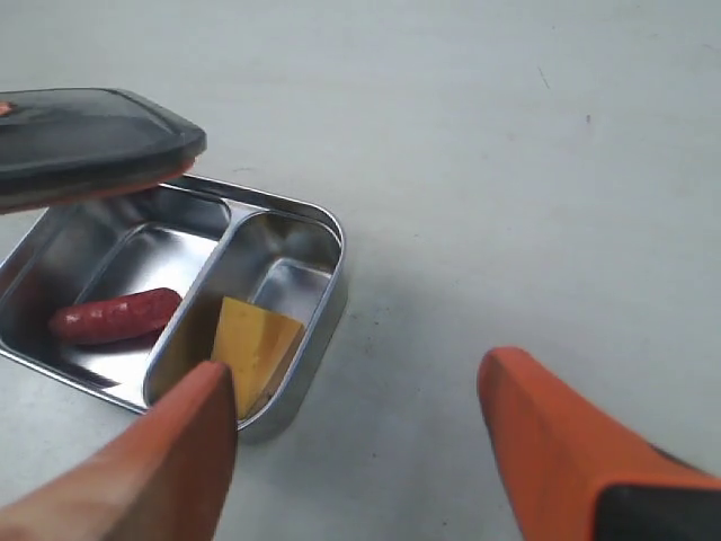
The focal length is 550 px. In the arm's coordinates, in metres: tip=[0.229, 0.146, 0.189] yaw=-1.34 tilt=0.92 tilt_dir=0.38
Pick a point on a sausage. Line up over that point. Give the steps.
Sausage: at (114, 317)
Where the gripper would land: (428, 515)
Gap right in the picture ≈ -0.196 m
Gap up in the picture ≈ 0.117 m
Picture right, in the arm's axes = (cos(yaw), sin(yaw)) = (cos(-1.34), sin(-1.34)) = (0.229, -0.973)
Picture up, in the arm's axes = (-sin(yaw), cos(yaw)) = (0.973, 0.229)
Move = gap right * picture right + gap up * picture up = -0.196 * (0.229, -0.973) + 0.117 * (0.973, 0.229) = (0.069, 0.218) m
Target = tip + move = (0.229, 0.146) + (0.069, 0.218) = (0.298, 0.364) m
Distance to move = sqrt(0.069^2 + 0.218^2) = 0.229 m
Lined up before moving (within 0.02 m)? 0.229 >= 0.02, so no
